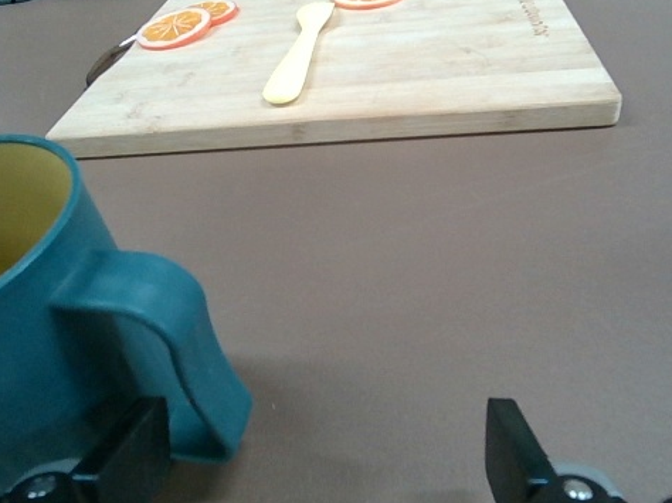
Query: Would the cup at pixel column 40, row 329 be close enough for the gripper if its fingertips can move just 100 millimetres?
Result: Yes
Query: In the camera image, which side of the gripper is the cutting board at pixel column 481, row 53 on: left or right?
Result: Right
Query: So to get the cutting board at pixel column 481, row 53 to the cup at pixel column 40, row 329, are we moving it closer to the camera or farther from the camera?
Result: Closer
Query: In the photo, which way is toward the cutting board at pixel column 481, row 53 for the gripper, vertically speaking?
Result: Up
